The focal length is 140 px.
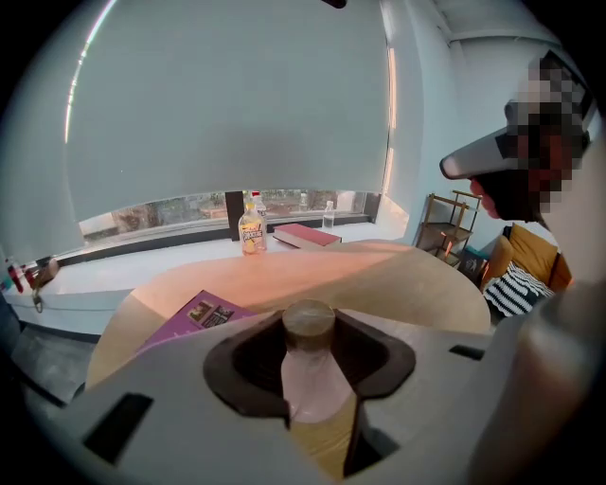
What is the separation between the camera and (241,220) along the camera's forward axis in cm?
47.0

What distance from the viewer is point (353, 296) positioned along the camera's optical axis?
292 millimetres

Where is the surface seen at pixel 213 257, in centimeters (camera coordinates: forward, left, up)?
(50.4, 35.6, -6.9)

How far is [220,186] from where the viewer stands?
1.587 ft

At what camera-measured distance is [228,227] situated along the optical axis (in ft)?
2.162

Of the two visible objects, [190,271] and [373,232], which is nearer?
[190,271]

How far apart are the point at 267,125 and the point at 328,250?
0.530 meters

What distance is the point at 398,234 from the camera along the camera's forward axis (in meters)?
0.857

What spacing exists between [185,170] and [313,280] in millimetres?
578

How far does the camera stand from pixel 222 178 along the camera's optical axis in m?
0.477

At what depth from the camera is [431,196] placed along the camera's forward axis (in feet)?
2.648

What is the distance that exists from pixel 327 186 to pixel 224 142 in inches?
19.40

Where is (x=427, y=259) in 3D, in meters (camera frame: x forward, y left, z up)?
(0.441, -0.466, -0.074)

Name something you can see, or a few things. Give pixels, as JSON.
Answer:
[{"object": "container", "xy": [310, 370]}]

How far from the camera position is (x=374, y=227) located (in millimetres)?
953

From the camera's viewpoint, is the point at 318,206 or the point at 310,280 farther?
the point at 318,206

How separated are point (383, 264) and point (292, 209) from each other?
2.310ft

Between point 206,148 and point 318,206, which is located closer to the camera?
point 206,148
